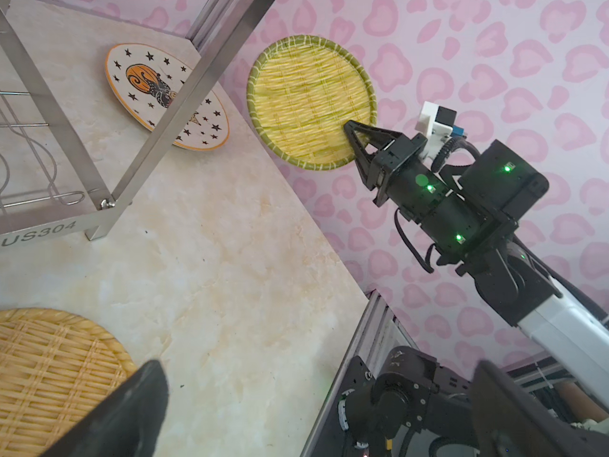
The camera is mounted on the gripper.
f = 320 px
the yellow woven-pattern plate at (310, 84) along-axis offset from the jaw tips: 38.9 centimetres.
